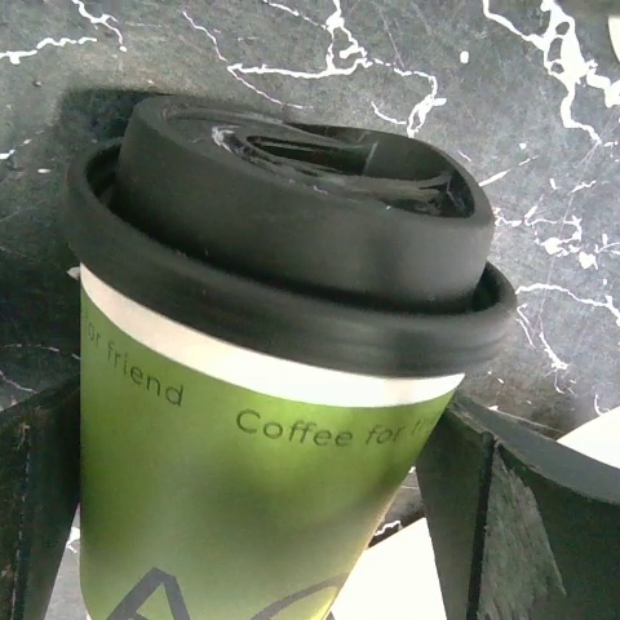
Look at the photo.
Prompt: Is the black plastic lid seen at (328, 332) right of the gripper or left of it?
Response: Right, that's it.

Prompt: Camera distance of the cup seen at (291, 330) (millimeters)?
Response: It's 77 millimeters away.

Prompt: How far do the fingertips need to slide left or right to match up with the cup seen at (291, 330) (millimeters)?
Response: About 9 millimeters right.

